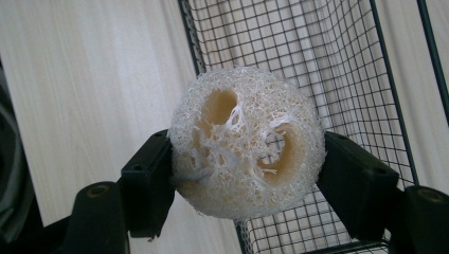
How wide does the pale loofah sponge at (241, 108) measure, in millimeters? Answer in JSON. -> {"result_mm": 51}
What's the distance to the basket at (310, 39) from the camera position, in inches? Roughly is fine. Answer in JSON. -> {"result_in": 10}
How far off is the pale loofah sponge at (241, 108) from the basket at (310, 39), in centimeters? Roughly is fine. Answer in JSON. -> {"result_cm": 22}
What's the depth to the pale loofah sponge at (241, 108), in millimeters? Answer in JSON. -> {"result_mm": 74}
